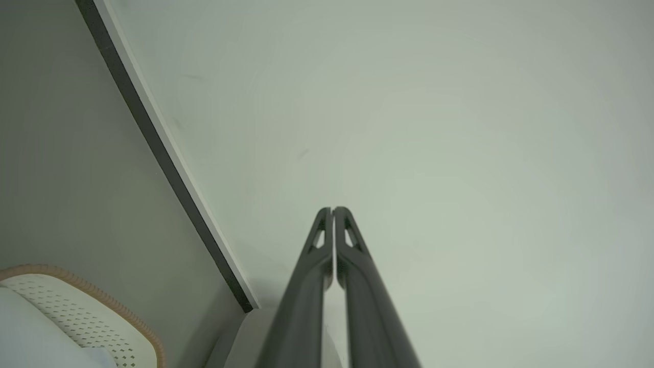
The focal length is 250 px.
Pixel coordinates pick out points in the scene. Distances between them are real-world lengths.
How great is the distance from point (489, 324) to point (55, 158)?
1224mm

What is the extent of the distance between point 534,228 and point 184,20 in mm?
944

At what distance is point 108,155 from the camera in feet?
1.657

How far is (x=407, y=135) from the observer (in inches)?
21.71

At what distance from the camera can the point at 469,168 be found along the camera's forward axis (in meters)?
0.576

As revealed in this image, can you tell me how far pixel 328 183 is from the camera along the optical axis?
62.6 cm

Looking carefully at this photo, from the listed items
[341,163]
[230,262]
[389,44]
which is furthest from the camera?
[230,262]

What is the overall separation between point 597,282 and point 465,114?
0.701 meters

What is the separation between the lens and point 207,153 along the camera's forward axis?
24.28 inches

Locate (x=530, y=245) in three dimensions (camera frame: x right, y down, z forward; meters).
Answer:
(0.556, 0.137, 0.662)

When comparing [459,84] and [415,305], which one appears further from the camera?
[415,305]

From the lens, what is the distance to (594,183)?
21.93 inches

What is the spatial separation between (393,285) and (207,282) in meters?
0.572

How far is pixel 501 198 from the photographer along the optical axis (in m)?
0.605

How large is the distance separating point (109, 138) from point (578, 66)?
37.77 inches

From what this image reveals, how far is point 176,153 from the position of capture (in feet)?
2.016

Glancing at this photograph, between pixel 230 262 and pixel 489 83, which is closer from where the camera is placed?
pixel 489 83

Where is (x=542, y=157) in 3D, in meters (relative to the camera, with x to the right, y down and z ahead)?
(0.486, -0.086, 0.544)

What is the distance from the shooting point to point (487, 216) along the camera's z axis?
63.4 centimetres

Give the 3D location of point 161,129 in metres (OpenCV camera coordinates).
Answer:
(-0.395, -0.158, 0.584)

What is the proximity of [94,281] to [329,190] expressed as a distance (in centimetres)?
50.9

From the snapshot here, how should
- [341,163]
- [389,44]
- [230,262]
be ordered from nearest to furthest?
[389,44] < [341,163] < [230,262]
